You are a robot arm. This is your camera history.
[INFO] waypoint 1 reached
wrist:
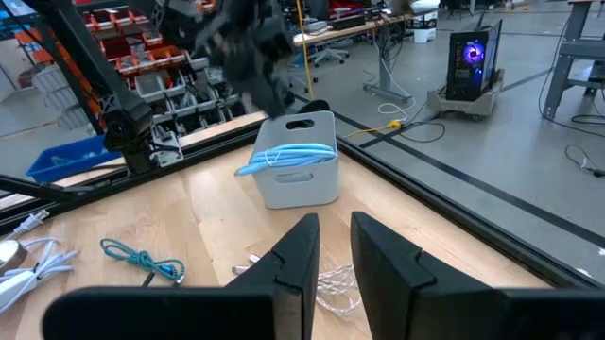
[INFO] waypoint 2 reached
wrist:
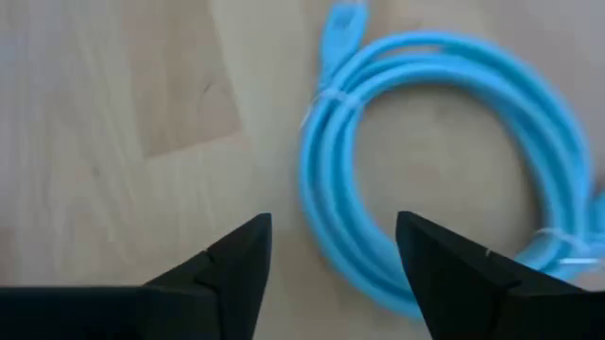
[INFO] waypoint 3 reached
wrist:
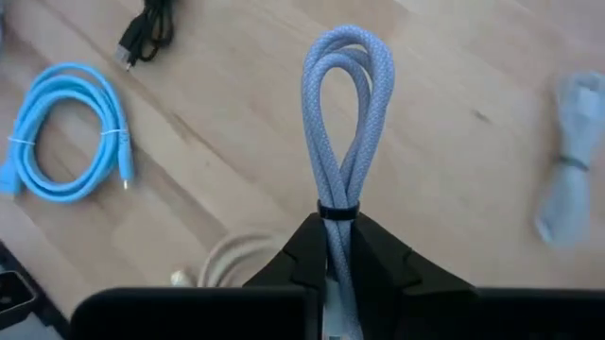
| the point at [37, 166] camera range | 30.9 centimetres. |
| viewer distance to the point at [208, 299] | 3.4 centimetres. |
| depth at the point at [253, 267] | 25.7 centimetres. |
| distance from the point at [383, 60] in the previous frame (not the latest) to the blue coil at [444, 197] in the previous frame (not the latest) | 7.0 centimetres. |
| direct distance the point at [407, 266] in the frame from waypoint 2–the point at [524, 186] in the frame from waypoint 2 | 8.9 centimetres. |
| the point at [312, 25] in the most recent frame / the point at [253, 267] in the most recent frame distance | 20.8 centimetres. |
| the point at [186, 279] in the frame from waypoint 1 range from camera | 39.6 centimetres. |
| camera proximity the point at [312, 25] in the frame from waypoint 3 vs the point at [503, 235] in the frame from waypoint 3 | The point at [503, 235] in the frame from waypoint 3. |
